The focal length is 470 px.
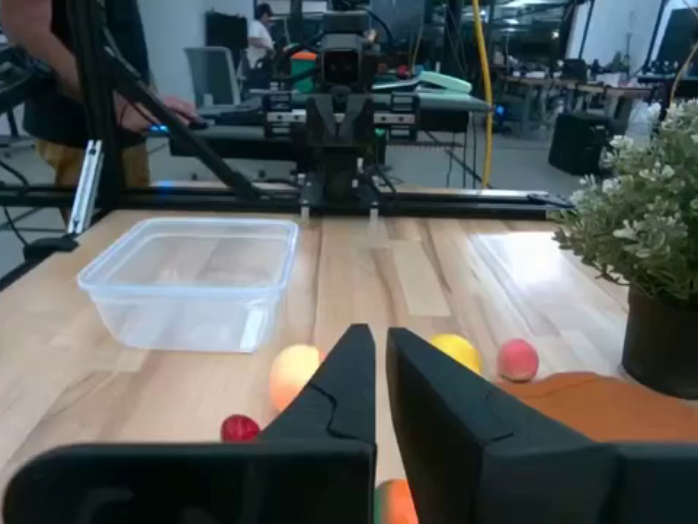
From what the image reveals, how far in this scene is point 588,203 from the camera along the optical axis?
1.198 feet

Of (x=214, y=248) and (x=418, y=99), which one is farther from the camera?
(x=418, y=99)

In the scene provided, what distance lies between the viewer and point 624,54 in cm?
455.2

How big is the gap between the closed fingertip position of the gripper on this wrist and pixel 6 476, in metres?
0.289

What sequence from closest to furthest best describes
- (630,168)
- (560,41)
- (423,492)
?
(423,492) → (630,168) → (560,41)

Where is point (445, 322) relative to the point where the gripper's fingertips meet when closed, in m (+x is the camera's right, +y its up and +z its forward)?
(0.089, -0.039, 0.357)

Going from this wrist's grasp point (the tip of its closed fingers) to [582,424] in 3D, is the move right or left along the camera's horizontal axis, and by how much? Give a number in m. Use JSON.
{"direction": "right", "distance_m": 0.155}

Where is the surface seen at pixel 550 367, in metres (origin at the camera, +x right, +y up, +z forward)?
(0.170, -0.089, 0.406)

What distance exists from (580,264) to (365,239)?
0.278 metres

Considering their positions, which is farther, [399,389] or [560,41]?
[560,41]

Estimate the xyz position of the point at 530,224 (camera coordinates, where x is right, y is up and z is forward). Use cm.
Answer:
(27.9, 5.7, 74.5)

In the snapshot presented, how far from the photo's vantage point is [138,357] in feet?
1.269

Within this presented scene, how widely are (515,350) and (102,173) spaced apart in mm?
639

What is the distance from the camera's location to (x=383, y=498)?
240mm

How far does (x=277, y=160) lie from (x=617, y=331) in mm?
792

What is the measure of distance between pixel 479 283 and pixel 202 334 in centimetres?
31.8

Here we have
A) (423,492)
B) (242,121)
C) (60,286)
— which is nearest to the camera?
(423,492)

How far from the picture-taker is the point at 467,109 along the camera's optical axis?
1022 mm

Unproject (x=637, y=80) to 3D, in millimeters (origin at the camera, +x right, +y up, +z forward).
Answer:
(2580, 1621, 4336)

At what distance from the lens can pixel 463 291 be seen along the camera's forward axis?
20.81 inches

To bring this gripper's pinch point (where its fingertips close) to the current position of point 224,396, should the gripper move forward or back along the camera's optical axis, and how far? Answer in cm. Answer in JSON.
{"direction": "forward", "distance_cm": 23.8}

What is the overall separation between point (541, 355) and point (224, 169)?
0.518 meters

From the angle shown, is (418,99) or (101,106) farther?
(101,106)

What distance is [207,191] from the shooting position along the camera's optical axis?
77.7cm

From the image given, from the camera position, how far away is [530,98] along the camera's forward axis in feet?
16.992

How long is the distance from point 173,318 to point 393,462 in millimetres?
204

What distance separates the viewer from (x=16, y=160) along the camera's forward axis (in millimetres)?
804
